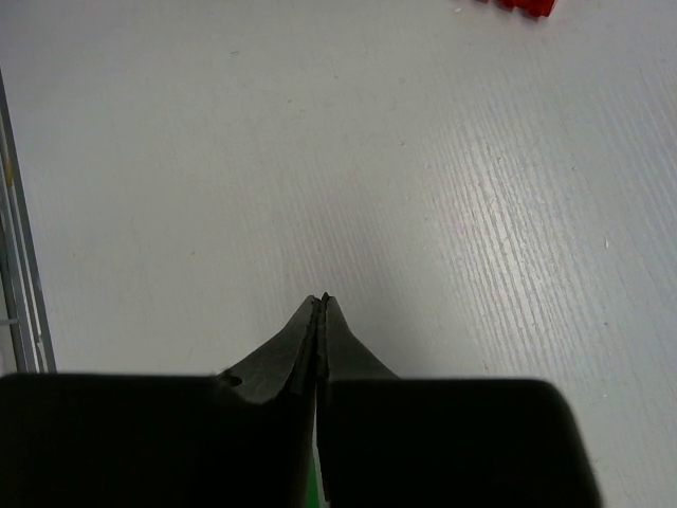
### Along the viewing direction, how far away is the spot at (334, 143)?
Depth: 26.9 centimeters.

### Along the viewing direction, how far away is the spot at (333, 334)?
Depth: 10.7 centimeters.

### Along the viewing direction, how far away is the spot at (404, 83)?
Depth: 26.0 centimeters.

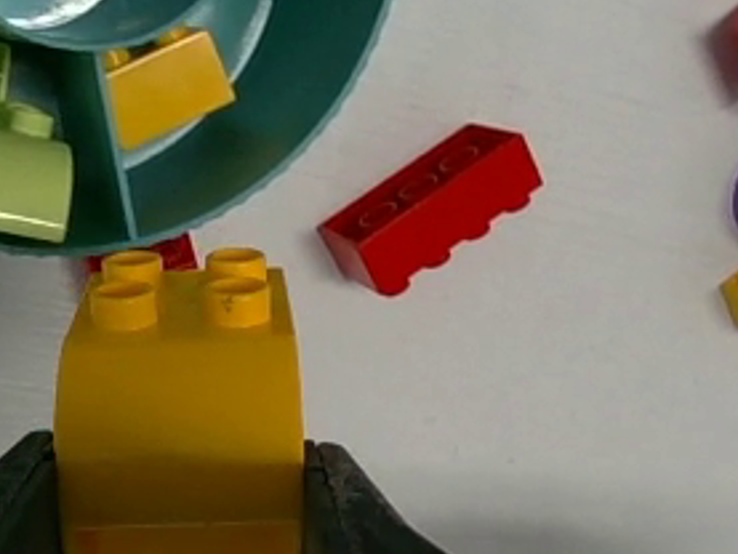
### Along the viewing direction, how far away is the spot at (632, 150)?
Depth: 39.1 centimeters.

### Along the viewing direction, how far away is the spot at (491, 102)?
Depth: 36.2 centimeters.

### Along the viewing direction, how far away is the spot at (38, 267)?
Depth: 30.9 centimeters.

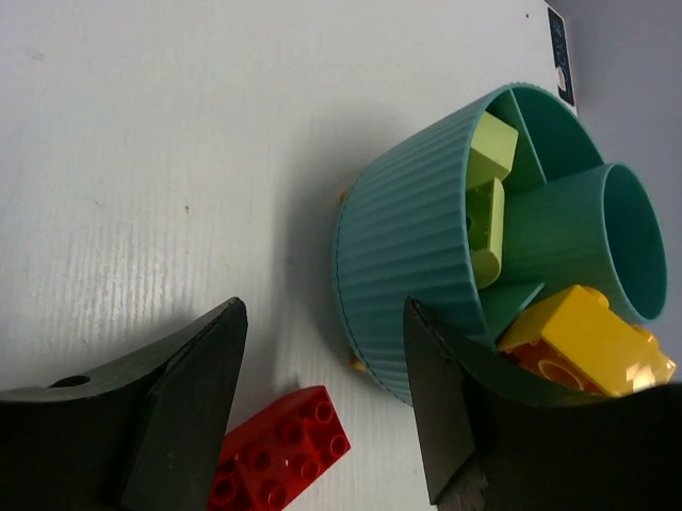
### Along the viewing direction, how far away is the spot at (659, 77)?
Depth: 39.5 centimeters.

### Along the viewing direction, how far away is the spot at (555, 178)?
Depth: 21.9 centimeters.

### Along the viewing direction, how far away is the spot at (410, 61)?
Depth: 28.6 centimeters.

